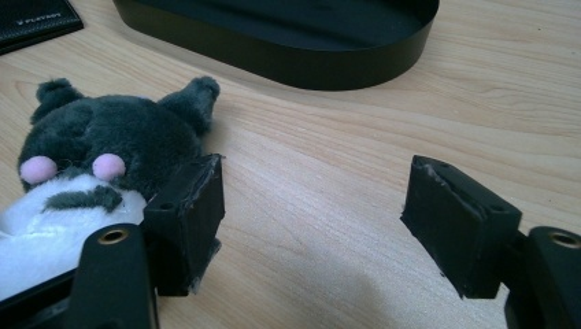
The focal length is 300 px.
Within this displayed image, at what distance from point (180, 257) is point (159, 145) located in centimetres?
6.8

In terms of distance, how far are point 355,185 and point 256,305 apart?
0.240ft

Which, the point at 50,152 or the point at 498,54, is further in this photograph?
the point at 498,54

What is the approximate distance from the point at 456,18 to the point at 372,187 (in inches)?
7.53

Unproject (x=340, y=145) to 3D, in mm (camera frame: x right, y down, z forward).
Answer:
(28, -10, 168)

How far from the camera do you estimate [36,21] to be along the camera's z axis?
0.250 metres

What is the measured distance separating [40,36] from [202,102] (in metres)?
0.204

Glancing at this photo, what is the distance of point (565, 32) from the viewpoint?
9.02 inches

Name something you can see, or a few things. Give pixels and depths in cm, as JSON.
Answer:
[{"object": "plush", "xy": [102, 151], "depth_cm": 11.2}]

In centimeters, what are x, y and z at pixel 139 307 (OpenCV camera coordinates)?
(-2.4, 2.3, 4.7)

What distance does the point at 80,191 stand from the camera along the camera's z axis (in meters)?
0.097

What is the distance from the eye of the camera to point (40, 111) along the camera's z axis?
14.4cm

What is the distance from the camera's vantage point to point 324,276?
126 millimetres

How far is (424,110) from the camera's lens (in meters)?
0.183

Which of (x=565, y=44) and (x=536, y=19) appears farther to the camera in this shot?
(x=536, y=19)

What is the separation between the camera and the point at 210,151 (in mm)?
170

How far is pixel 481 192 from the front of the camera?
7.3 centimetres

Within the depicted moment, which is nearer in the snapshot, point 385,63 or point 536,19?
point 385,63
